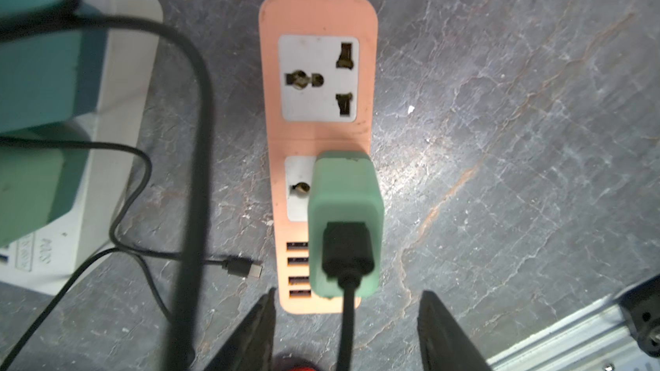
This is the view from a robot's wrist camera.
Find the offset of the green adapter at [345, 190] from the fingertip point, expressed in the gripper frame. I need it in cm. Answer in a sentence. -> The three-part move needed to put the fingertips on the green adapter at [345, 190] is 0.0 cm to the right, 3.7 cm up and 2.0 cm forward.
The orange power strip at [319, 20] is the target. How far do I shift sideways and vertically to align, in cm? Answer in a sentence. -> To point right at the orange power strip at [319, 20], I need to shift 1.0 cm to the left and 8.9 cm up.
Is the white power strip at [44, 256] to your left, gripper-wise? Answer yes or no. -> yes
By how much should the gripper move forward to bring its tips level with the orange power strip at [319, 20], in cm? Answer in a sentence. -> The approach-axis offset between the TCP and the orange power strip at [319, 20] is 5.6 cm.
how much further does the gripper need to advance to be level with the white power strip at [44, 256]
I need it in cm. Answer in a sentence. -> Along where the gripper points, the separation between its tips and the white power strip at [44, 256] is 3.9 cm.
